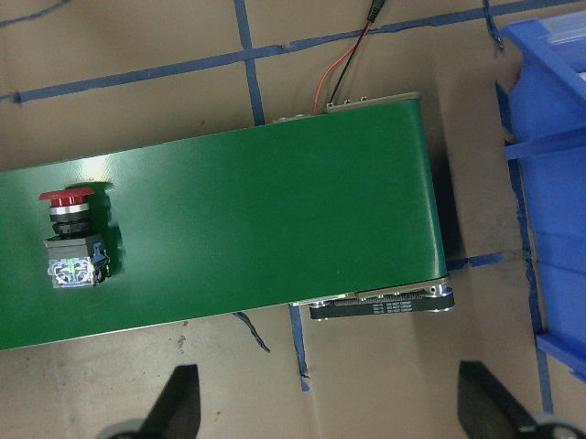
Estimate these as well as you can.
The lateral and vertical move bringing the gripper in line with the red mushroom-capped push-button @ <71, 197> is 19.2 cm to the left and 6.0 cm up.
